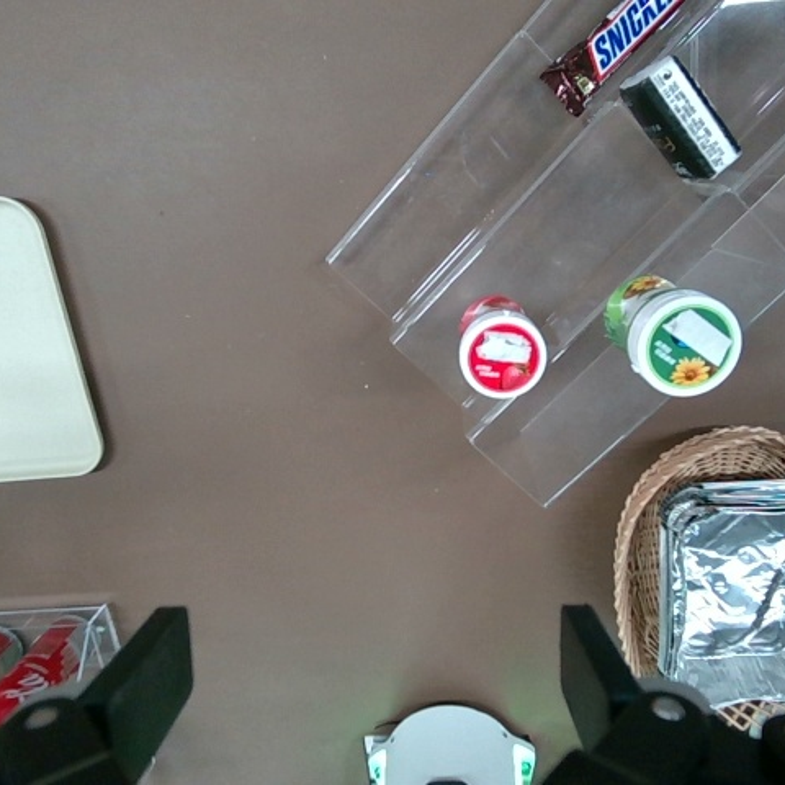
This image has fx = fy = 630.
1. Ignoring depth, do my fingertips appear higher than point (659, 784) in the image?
Yes.
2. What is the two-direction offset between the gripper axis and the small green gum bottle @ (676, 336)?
Right: 14.1 cm and up: 6.1 cm.
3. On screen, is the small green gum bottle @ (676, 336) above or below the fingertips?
Above.
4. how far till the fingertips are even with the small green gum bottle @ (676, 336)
17.8 cm.
